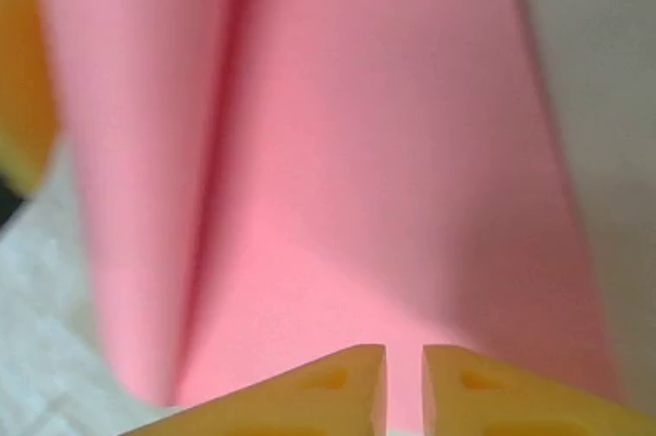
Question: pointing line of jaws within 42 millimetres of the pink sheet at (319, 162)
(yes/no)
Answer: yes

